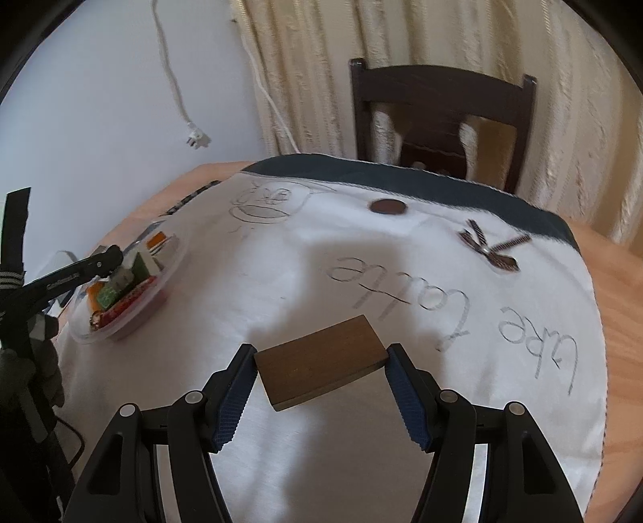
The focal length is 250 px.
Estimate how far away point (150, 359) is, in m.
0.181
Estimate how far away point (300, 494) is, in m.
0.105
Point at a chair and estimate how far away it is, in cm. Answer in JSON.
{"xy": [442, 116], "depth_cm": 36.4}
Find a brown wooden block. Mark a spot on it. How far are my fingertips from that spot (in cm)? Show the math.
Where the fingertips would meet: pixel (325, 351), depth ≈ 12.9 cm
Brown wooden block: pixel (322, 364), depth ≈ 10.8 cm
Forward = object depth − fingertip depth = 10.8 − 12.9 = -2.1 cm
Right of the fingertips ≈ -0.2 cm
Down from the fingertips ≈ 0.1 cm
Total distance = √(forward² + right² + down²) = √((-2.1)² + (-0.2)² + 0.1²) = 2.1 cm
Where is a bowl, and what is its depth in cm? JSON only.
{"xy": [120, 317], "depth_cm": 17.9}
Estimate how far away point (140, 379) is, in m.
0.167
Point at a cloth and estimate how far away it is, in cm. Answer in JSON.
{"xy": [322, 261], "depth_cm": 23.9}
